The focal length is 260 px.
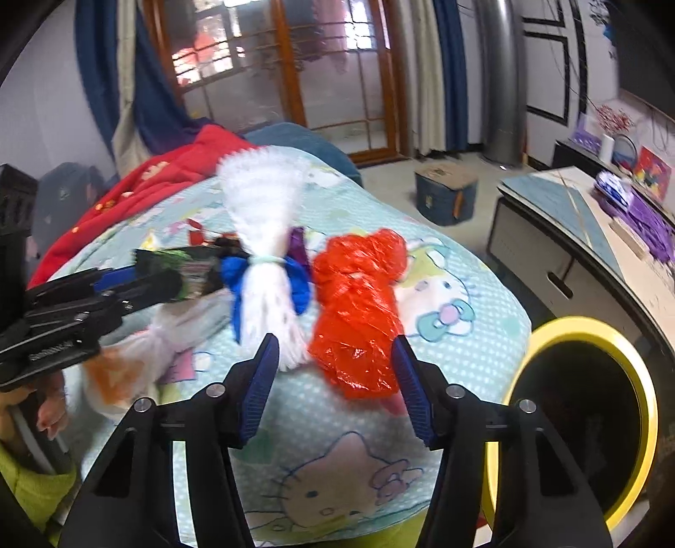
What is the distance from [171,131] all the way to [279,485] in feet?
5.336

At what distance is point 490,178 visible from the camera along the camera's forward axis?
155.9 cm

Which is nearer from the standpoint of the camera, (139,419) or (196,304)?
(139,419)

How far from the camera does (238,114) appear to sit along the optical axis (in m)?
1.430

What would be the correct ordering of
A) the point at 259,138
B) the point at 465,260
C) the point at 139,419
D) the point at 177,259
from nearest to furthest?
the point at 139,419 < the point at 177,259 < the point at 465,260 < the point at 259,138

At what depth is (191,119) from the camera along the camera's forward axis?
114.5 cm

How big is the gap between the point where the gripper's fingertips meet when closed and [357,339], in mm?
12

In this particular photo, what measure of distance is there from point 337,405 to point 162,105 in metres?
1.675

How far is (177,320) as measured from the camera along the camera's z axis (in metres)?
0.167

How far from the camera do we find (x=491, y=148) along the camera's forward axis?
170.4 centimetres

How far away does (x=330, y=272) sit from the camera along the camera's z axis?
173mm

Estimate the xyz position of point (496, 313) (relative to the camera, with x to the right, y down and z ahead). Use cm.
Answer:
(12.5, 2.8, 17.2)

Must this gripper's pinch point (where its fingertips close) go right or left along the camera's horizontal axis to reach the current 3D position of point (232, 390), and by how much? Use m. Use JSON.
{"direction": "left", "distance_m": 0.036}

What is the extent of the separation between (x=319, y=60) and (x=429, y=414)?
2035mm

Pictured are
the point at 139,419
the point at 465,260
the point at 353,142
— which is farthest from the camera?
the point at 353,142

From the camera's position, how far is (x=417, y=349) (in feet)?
0.507

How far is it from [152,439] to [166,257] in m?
0.112

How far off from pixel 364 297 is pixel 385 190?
1.533 meters

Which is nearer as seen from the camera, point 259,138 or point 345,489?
point 345,489

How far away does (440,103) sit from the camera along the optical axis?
145.9 centimetres

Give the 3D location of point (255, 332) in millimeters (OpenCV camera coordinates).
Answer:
(-44, 30, 135)

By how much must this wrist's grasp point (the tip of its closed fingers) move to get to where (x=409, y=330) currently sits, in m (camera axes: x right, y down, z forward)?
(0.048, -0.001, 0.037)

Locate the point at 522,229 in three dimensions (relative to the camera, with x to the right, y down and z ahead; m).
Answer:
(0.535, -0.135, 0.590)

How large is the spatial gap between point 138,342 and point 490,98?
95.14 inches

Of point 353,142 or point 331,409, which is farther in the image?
point 353,142

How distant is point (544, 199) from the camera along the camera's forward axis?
1.766ft

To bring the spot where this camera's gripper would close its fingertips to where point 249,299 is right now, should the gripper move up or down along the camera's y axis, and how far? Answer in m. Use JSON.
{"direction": "up", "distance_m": 0.023}
